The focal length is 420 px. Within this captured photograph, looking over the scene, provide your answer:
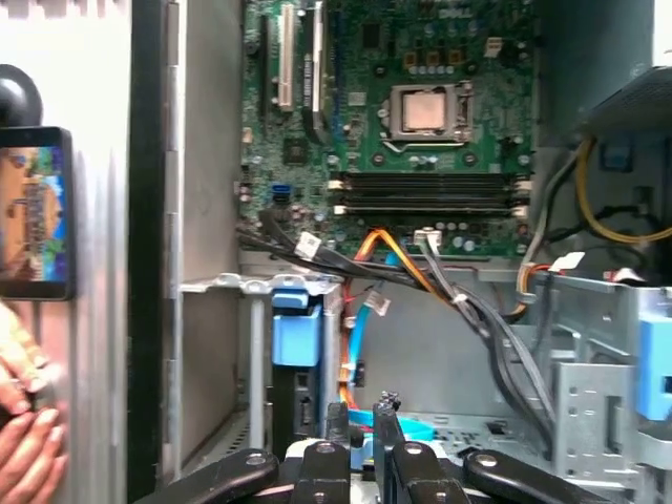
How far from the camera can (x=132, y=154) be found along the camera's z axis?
0.681 ft

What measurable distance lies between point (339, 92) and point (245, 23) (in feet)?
0.347

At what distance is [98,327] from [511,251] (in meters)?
0.387

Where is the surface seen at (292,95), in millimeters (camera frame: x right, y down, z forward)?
(-37, -136, 348)

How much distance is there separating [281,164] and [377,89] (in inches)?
4.03

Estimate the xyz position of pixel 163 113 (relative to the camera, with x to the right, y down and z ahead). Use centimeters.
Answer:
(-8.7, -7.2, 20.7)

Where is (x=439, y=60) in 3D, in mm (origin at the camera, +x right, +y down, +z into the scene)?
(86, -163, 342)

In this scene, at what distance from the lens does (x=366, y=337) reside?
1.222ft

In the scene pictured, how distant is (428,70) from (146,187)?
24.6 centimetres

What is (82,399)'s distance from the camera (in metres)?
0.403

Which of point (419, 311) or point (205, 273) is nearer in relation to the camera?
point (205, 273)

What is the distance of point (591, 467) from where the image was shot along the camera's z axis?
0.198 m

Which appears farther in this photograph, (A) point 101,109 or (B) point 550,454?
(A) point 101,109

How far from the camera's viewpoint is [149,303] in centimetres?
20.8

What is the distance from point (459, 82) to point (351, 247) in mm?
162

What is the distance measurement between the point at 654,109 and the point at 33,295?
525mm

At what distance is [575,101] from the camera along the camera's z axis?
0.280 metres

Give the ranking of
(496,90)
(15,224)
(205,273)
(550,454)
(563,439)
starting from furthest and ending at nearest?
(15,224) → (496,90) → (205,273) → (550,454) → (563,439)

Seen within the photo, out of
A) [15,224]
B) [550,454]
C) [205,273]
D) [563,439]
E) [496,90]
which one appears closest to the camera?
[563,439]

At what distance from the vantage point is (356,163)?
0.352 metres

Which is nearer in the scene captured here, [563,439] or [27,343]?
[563,439]

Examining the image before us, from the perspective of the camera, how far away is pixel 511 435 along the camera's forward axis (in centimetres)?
34.7

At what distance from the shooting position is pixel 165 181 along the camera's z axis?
0.210 m
